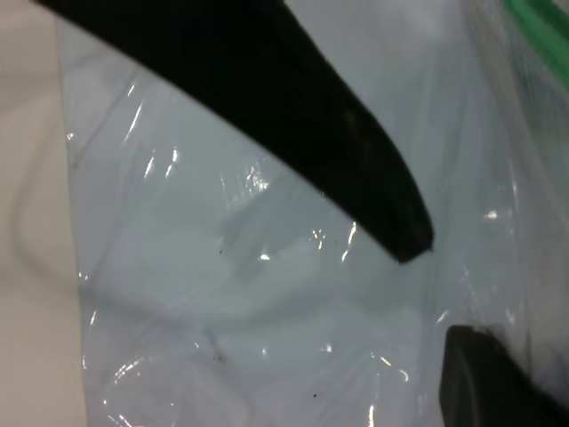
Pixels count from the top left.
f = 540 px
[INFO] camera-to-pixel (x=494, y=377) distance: 10.2 cm
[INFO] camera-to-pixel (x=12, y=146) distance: 27.9 cm
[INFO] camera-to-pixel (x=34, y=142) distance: 27.4 cm
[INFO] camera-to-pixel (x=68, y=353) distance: 22.8 cm
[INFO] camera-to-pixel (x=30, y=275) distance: 24.8 cm
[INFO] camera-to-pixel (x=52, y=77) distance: 28.5 cm
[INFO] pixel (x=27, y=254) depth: 25.2 cm
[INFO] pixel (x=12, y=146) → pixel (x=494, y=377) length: 25.8 cm
